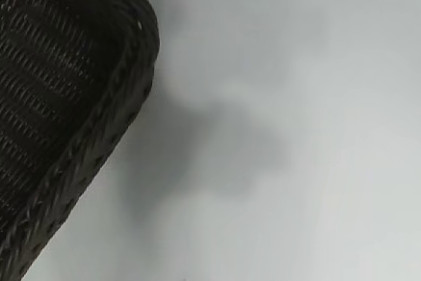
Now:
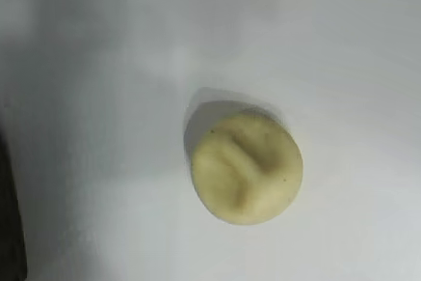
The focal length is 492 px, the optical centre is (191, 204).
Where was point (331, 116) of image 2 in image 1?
out of view
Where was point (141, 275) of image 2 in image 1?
out of view
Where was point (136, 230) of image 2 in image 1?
out of view
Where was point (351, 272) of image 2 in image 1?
out of view
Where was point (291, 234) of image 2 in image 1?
out of view
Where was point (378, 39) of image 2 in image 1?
out of view
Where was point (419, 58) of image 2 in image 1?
out of view
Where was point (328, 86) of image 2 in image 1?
out of view
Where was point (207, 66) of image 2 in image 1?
out of view
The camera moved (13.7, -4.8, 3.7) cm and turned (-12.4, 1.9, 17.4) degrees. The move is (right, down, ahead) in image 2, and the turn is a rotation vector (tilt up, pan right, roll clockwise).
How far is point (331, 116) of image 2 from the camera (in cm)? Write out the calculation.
Same point in image 1: out of view, so can't triangulate
Estimated depth: about 25.3 cm
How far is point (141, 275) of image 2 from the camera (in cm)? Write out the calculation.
Same point in image 1: out of view, so can't triangulate
Estimated depth: about 29.9 cm
